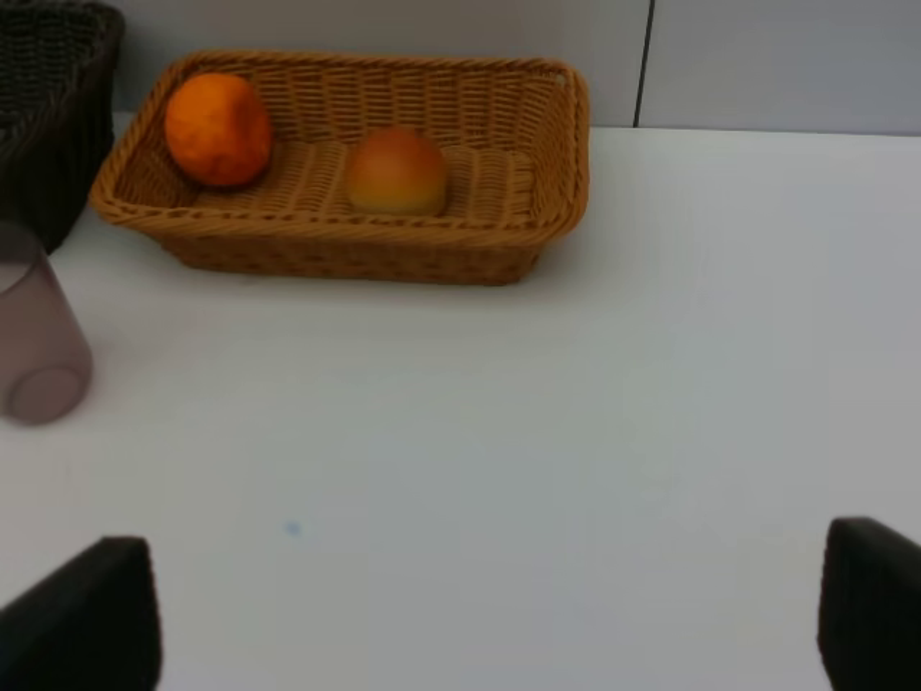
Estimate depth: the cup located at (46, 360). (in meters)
Depth: 0.458 meters.
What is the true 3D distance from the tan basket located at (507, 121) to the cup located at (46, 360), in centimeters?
About 34.1 centimeters, straight-line.
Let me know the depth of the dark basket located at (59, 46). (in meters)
0.630 meters or so.
